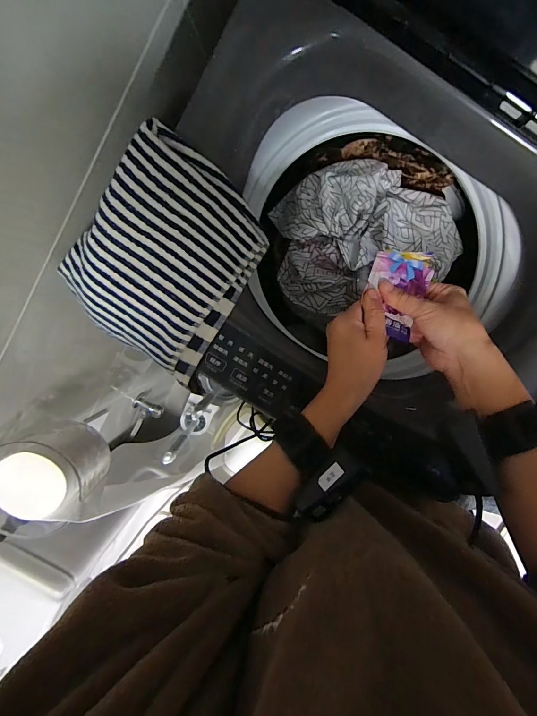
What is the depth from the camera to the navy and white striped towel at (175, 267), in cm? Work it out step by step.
Edge pixels: (215, 164), (113, 335)
Actual size across the view ≈ 20.4 cm
Apparent size = sqrt((215 - 113)^2 + (335 - 164)^2) = 199 px
Focal length ≈ 340 px
Depth = focal length * actual size / apparent size = 340 * 20.4 / 199 = 34.9 cm
